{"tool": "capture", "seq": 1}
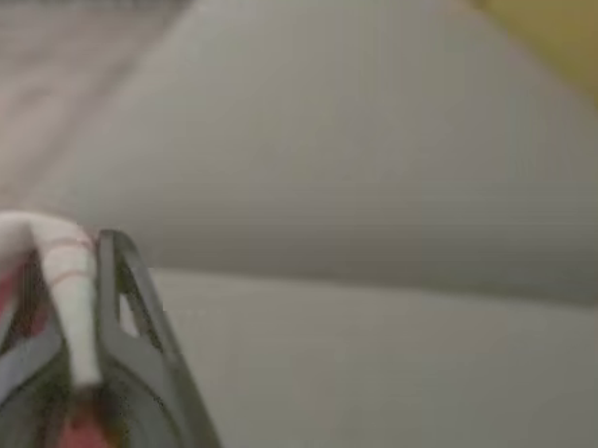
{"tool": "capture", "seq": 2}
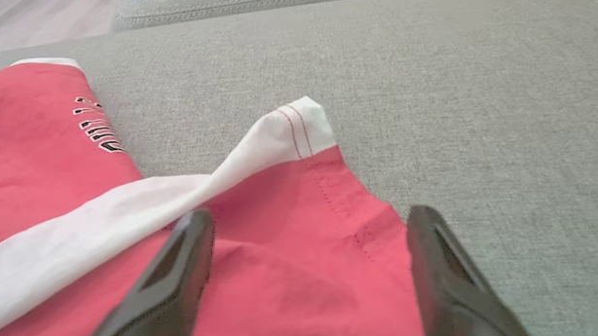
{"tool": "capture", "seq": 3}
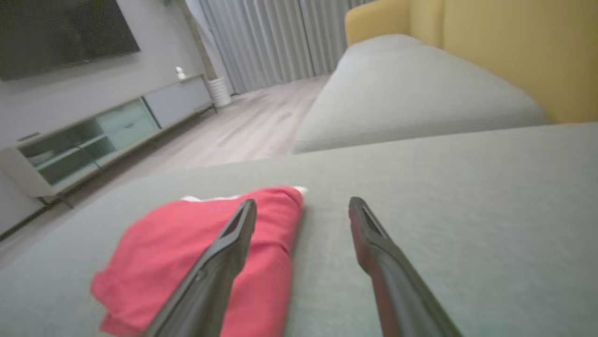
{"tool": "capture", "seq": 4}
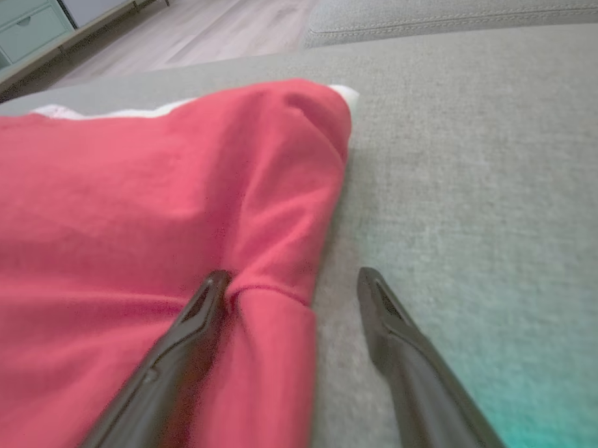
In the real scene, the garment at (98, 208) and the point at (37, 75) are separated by 257.5 centimeters, point to point.
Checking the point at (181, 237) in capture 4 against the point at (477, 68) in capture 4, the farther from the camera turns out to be the point at (477, 68) in capture 4.
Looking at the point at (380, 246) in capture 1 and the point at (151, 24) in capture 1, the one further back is the point at (151, 24) in capture 1.
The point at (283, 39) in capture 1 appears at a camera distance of 99.7 centimeters.
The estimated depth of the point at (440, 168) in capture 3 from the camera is 26.2 centimeters.
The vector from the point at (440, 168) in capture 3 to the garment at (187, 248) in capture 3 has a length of 27.5 centimeters.
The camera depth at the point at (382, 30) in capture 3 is 223.0 centimeters.
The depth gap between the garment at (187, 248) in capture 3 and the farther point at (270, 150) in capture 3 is 127.3 centimeters.
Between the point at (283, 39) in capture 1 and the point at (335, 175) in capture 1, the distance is 46.2 centimeters.
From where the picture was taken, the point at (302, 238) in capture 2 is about 17.0 centimeters away.
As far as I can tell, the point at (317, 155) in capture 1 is 62.5 centimeters from the camera.
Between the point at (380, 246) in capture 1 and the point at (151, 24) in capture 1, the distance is 257.6 centimeters.
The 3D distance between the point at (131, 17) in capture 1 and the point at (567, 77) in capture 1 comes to 245.2 centimeters.
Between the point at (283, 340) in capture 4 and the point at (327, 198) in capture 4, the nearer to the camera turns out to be the point at (283, 340) in capture 4.
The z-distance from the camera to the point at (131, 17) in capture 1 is 305.3 centimeters.
